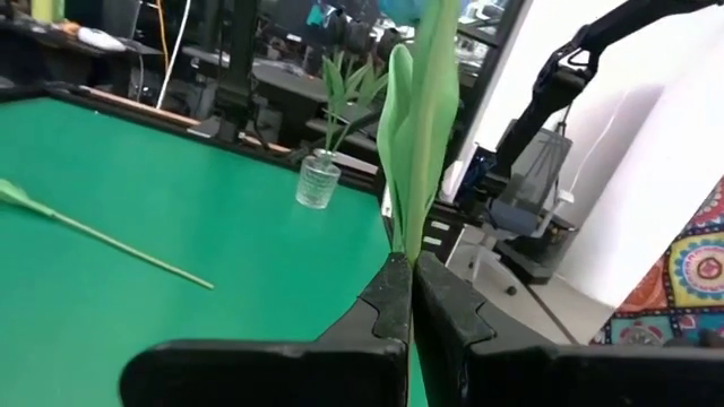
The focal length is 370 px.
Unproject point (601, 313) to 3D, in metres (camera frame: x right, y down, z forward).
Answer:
(2.161, 0.974, 3.330)

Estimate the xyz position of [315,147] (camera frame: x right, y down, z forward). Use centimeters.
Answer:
(-11.7, -13.9, 85.3)

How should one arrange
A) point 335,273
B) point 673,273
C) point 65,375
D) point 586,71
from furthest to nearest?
point 673,273 > point 586,71 > point 335,273 > point 65,375

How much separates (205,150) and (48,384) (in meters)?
0.595

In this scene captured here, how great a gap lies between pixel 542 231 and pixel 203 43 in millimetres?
2851

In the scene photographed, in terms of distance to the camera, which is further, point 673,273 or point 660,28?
point 660,28

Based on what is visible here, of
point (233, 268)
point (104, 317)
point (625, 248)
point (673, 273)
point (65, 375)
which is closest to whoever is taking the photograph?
point (65, 375)

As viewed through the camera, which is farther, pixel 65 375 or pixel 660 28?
pixel 660 28

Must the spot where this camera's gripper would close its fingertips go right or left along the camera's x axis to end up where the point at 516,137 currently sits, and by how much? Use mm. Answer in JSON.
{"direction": "right", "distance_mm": 314}

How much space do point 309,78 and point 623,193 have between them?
3101 millimetres

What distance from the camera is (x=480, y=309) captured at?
0.070m

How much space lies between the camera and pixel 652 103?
314.8cm

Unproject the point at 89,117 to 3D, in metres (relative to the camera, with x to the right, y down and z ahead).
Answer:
(-0.556, -0.183, 0.733)

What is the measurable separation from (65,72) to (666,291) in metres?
3.992

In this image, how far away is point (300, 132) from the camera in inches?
47.32

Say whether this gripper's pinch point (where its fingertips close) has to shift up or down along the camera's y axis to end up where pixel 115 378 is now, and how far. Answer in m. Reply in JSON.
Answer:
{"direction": "down", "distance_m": 0.111}

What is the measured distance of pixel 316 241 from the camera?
58.7cm

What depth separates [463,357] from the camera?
5.7cm

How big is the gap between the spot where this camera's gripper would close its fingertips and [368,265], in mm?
472

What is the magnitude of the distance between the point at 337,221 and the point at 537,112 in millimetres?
451

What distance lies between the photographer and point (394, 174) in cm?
11.4

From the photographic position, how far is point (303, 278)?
0.480m

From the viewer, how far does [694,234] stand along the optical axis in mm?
1772

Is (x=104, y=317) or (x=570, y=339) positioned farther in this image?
(x=570, y=339)

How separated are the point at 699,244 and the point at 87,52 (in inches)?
128.38

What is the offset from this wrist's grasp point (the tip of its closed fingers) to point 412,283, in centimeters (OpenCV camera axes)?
(0.1, -0.1, -2.3)

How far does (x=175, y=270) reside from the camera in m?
0.406
